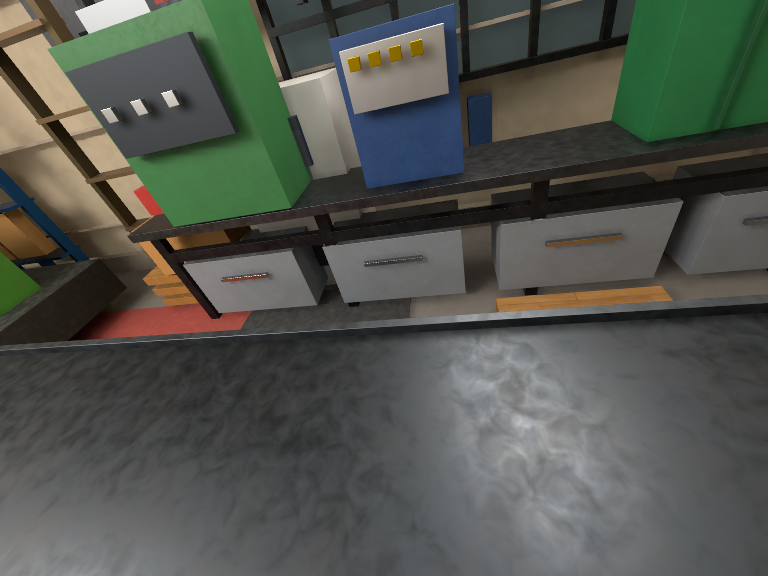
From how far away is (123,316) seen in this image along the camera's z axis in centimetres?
319.4

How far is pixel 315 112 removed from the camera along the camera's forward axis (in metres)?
1.94

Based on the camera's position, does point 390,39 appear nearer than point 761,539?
No

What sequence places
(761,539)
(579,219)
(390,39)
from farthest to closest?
(579,219)
(390,39)
(761,539)

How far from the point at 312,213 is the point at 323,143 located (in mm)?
521

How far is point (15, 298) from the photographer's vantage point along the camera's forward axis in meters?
2.63

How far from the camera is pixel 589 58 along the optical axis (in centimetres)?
219.9

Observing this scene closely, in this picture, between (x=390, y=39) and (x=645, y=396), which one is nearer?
(x=645, y=396)

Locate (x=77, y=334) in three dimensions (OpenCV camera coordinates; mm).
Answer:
(-3008, 456, 3123)

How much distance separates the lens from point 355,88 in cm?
146.5

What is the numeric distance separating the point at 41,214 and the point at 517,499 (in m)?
4.55

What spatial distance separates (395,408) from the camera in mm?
787

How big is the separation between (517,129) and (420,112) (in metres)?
1.38

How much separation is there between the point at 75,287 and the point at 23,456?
2.61 metres

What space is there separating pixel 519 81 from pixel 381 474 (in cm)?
271.6

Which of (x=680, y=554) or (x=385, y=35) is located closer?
(x=680, y=554)

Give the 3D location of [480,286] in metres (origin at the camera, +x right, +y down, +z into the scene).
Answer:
(0.730, -0.011, 2.407)

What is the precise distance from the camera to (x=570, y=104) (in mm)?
2385

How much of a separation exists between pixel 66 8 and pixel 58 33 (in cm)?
64.1

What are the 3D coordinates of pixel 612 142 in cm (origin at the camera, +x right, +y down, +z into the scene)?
(117.2, -74.6, 163.2)

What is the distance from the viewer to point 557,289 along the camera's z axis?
2215mm

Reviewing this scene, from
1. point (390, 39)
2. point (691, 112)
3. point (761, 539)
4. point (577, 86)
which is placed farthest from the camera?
point (577, 86)

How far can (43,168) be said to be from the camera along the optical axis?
10.782 feet
